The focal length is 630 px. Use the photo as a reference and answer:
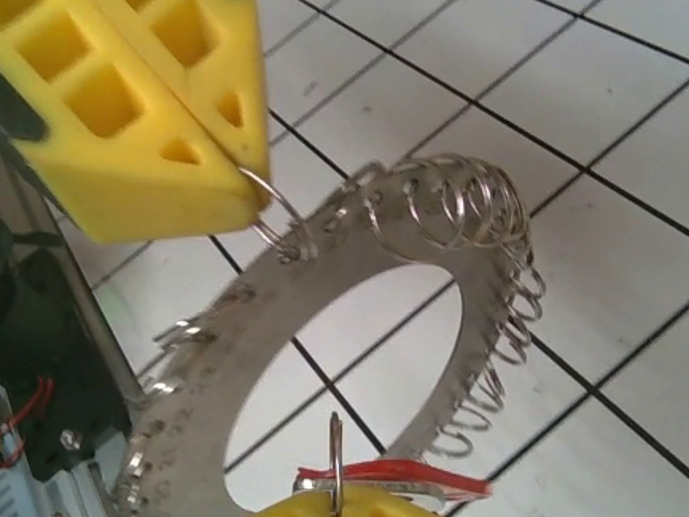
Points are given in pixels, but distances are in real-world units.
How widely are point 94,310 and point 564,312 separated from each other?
32.6 cm

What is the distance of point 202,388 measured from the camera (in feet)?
0.423

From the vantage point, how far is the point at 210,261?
1.472 feet

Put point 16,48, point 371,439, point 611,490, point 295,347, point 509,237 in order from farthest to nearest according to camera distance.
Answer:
point 295,347
point 371,439
point 611,490
point 509,237
point 16,48

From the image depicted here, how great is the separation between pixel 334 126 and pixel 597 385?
0.888 ft

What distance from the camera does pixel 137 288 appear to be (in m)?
0.458

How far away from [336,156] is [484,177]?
1.049 ft

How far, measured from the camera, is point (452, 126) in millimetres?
442

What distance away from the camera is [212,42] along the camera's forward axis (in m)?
0.116

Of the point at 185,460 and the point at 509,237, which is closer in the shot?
the point at 185,460

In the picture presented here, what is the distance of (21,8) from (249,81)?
4.1cm

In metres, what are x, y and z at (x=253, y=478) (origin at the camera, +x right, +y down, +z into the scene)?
(-0.051, 0.123, 0.345)

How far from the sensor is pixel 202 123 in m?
0.108

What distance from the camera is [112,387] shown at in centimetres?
40.7

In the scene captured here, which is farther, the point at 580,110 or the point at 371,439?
the point at 580,110

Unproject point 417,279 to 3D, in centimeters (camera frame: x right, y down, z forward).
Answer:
(4.4, 1.3, 38.3)

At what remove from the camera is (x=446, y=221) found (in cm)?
15.0
